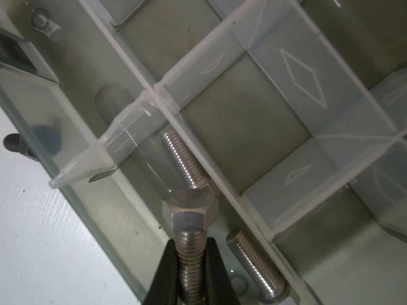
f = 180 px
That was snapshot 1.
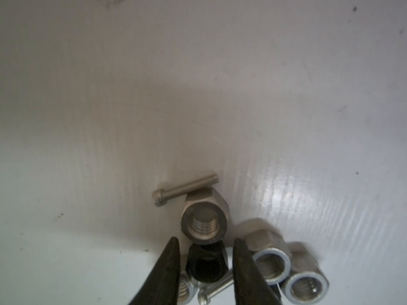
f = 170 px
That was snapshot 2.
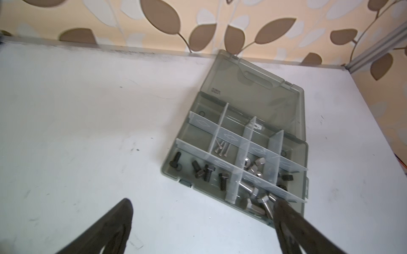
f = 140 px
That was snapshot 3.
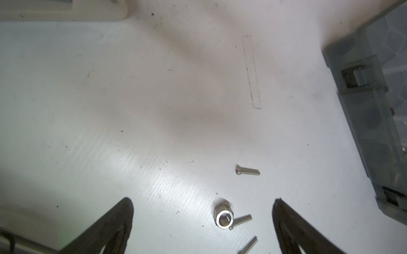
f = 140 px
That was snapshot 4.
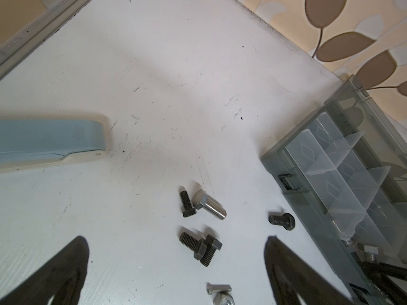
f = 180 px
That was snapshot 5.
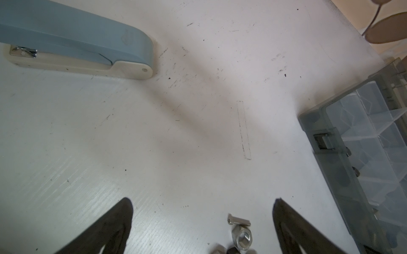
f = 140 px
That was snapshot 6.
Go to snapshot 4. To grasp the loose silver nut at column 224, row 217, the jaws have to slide right.
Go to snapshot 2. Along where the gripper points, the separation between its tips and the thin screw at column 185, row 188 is 11 millimeters.
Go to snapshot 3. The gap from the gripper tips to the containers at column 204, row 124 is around 239 millimeters.
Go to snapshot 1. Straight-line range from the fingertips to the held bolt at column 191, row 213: 31 millimeters.
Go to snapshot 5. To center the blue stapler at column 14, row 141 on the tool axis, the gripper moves 152 millimeters left and 16 millimeters up.
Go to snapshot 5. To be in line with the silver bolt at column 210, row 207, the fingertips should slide 48 millimeters right.
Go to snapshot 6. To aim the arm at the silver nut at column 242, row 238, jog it 54 millimeters right and 122 millimeters down.
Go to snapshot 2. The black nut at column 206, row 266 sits 9 millimeters from the gripper's fingertips.
